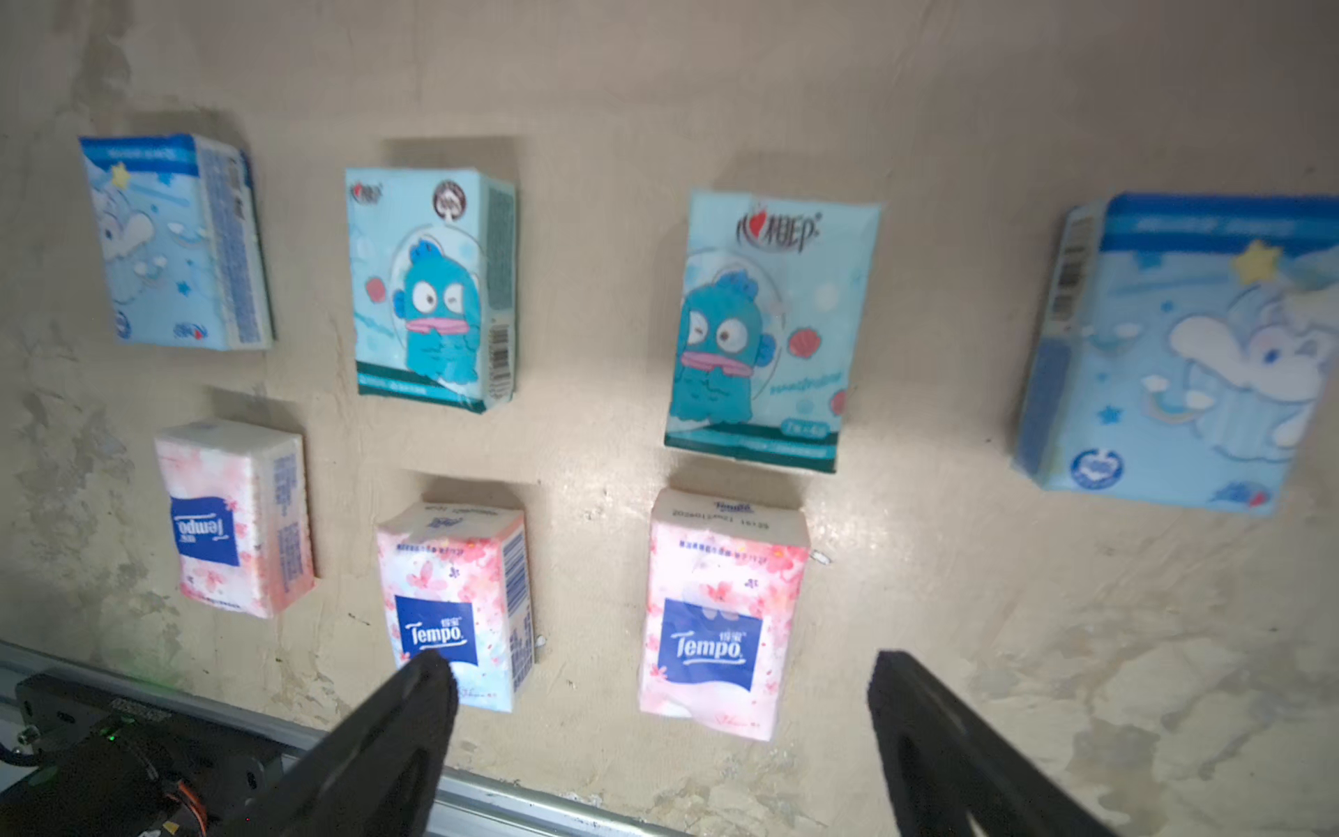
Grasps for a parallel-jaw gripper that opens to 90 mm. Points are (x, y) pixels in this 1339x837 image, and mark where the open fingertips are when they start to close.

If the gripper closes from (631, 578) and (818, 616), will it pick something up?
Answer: Yes

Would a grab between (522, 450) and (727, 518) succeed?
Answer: No

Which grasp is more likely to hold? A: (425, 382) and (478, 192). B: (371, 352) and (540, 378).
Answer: B

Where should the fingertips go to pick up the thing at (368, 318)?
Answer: [[478, 416], [487, 154]]

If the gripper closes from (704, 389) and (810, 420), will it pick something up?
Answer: No

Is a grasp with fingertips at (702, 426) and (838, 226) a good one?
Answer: No

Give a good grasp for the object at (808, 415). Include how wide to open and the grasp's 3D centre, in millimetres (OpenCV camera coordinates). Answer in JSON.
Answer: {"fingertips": [[657, 318], [882, 351]], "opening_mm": 74, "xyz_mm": [35, -25, 157]}

